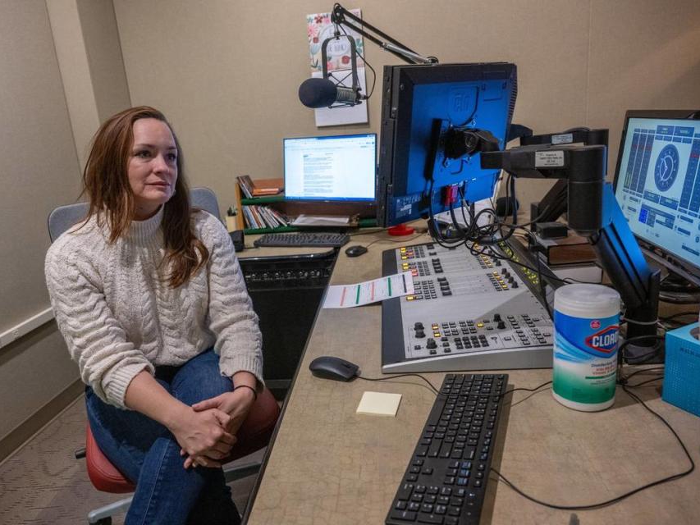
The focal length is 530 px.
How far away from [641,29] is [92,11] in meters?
2.65

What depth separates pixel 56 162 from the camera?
258 centimetres

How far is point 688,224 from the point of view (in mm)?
1177

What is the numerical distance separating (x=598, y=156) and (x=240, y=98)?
2295mm

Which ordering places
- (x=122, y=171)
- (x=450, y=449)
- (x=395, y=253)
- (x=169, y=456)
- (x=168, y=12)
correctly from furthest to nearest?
(x=168, y=12)
(x=395, y=253)
(x=122, y=171)
(x=169, y=456)
(x=450, y=449)

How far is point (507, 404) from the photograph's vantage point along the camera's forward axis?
978 millimetres

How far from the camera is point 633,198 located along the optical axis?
1469 millimetres

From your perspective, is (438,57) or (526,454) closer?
(526,454)

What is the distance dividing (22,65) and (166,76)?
70 cm

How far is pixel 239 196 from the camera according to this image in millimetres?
2675

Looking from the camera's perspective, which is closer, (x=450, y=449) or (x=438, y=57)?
(x=450, y=449)

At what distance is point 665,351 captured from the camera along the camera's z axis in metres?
0.94

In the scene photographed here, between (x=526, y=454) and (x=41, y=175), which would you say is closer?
(x=526, y=454)

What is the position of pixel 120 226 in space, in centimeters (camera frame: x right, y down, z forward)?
(-59, -9, 135)

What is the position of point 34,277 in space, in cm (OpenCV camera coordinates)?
(-145, 7, 242)

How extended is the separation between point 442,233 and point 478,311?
0.86m

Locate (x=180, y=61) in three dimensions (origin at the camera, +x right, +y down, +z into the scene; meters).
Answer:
(-0.90, -1.07, 2.83)

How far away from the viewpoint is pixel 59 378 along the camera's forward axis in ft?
8.42

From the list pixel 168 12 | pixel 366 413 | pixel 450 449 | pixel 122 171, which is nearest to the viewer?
pixel 450 449

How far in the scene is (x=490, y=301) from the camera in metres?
1.33

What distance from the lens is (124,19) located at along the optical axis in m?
2.81

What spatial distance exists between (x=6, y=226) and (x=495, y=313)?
2.08 m

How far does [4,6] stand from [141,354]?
1893 millimetres
